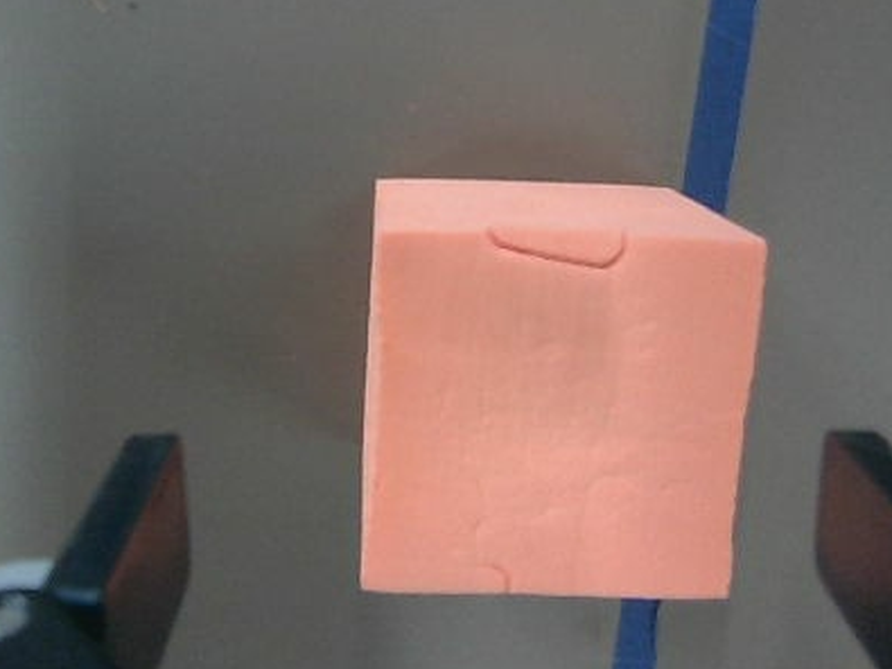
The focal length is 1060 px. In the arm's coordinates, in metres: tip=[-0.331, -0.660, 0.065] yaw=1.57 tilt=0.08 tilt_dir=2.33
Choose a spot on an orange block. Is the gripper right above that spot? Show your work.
Orange block: pixel (563, 331)
Where the gripper would land: (493, 440)
Error right in the picture ≈ 0.011 m
Error up in the picture ≈ 0.018 m
Picture right, in the arm's axes = (cos(yaw), sin(yaw)) = (cos(1.57), sin(1.57)) = (0.001, 1.000)
Picture up, in the arm's axes = (-sin(yaw), cos(yaw)) = (-1.000, 0.001)
Move = error right × picture right + error up × picture up = 0.011 × (0.001, 1.000) + 0.018 × (-1.000, 0.001) = (-0.018, 0.011) m
Goal = tip + move = (-0.331, -0.660) + (-0.018, 0.011) = (-0.349, -0.649) m
Distance to move = √((-0.018)² + 0.011²) = 0.021 m
Lined up (within 0.02 m)? 0.021 ≥ 0.02, so no
